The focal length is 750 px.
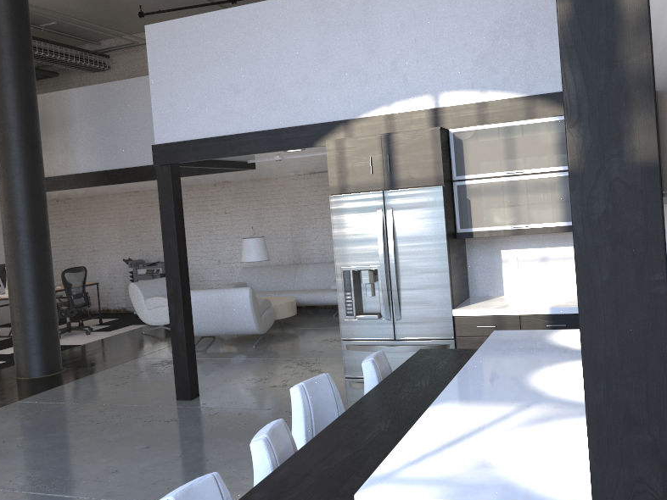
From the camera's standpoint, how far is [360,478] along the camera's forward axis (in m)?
2.25

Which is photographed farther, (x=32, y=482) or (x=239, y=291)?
(x=239, y=291)

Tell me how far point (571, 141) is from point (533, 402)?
1.38 m

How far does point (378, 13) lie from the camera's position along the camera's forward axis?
605 centimetres

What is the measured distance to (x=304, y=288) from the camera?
12.4 metres

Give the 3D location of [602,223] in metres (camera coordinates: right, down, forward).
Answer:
(0.50, -0.05, 1.43)

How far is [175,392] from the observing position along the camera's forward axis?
7.32m

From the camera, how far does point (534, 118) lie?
5.68 meters

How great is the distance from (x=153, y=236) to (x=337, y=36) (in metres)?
8.55

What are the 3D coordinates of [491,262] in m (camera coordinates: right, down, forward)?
(1.23, 0.09, 5.92)

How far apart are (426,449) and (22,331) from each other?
7484mm

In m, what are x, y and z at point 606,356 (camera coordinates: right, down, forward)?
(0.51, 0.20, 1.45)

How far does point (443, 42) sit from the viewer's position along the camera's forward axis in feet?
19.3

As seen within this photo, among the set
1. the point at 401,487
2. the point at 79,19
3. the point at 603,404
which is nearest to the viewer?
the point at 603,404

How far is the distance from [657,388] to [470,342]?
3.97 metres

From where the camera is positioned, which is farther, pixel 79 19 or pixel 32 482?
pixel 79 19

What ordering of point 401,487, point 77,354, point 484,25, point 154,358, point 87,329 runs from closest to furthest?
point 401,487, point 484,25, point 154,358, point 77,354, point 87,329

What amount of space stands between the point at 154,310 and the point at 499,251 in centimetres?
670

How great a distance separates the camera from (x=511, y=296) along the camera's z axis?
5.85 metres

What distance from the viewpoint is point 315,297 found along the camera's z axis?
11.7 metres

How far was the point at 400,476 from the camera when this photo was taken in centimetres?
199

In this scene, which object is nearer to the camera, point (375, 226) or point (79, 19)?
point (375, 226)

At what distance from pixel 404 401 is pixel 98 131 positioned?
7511 millimetres
